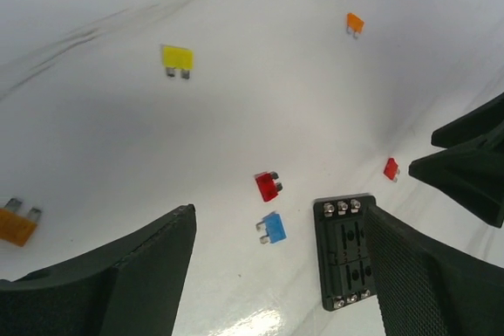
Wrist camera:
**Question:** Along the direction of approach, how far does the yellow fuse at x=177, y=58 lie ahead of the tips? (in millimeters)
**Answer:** 114 mm.

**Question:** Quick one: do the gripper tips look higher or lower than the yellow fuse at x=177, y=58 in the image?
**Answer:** Lower.

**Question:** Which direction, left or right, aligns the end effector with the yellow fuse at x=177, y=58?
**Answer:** Left.

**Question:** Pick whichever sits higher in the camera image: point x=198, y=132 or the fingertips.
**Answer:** Point x=198, y=132.

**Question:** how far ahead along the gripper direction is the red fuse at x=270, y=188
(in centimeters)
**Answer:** 6.5 cm.

